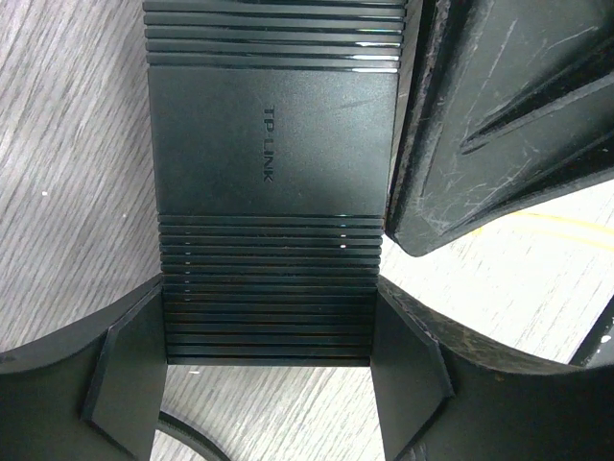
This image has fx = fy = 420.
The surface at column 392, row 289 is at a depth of 4.9 inches.
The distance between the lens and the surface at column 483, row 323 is 7.9 inches.
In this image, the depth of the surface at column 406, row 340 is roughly 3.8 inches.
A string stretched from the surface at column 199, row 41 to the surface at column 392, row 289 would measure 3.4 inches.
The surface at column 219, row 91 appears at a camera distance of 4.2 inches.
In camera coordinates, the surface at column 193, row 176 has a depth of 4.4 inches.
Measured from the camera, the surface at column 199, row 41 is 4.1 inches away.
